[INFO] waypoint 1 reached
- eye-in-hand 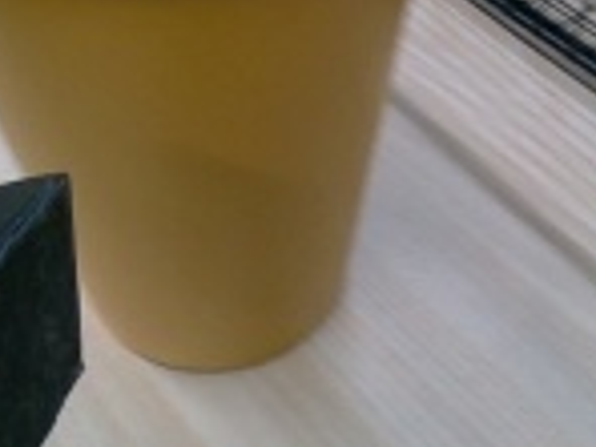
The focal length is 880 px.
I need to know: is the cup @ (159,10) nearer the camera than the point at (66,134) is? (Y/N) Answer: Y
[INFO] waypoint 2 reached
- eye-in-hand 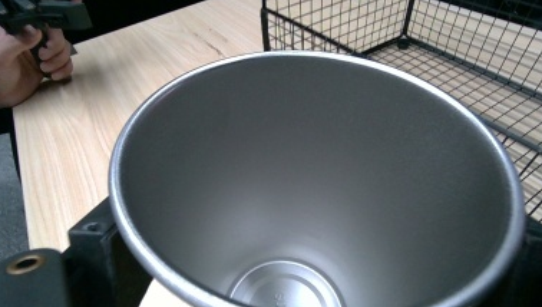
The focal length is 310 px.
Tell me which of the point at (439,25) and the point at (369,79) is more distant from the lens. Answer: It's the point at (439,25).
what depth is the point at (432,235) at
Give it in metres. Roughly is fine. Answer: 0.08m.
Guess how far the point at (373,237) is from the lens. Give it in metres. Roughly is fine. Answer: The camera is 0.10m from the point at (373,237).
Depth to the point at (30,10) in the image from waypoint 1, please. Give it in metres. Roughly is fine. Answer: The point at (30,10) in the image from waypoint 1 sits about 0.10m away.
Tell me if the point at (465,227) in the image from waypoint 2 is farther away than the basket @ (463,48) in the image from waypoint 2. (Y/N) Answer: N
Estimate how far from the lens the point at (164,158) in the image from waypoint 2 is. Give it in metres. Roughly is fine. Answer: That's 0.08m.
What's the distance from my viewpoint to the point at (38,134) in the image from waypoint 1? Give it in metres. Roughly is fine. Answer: It's 0.13m away.
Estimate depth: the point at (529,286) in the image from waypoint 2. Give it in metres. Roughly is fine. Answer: The depth is 0.06m.
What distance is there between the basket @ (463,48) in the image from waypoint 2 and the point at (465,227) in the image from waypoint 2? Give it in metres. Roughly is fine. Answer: It's about 0.39m.
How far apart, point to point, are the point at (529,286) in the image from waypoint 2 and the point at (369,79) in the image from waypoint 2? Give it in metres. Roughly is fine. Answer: Straight line: 0.06m.
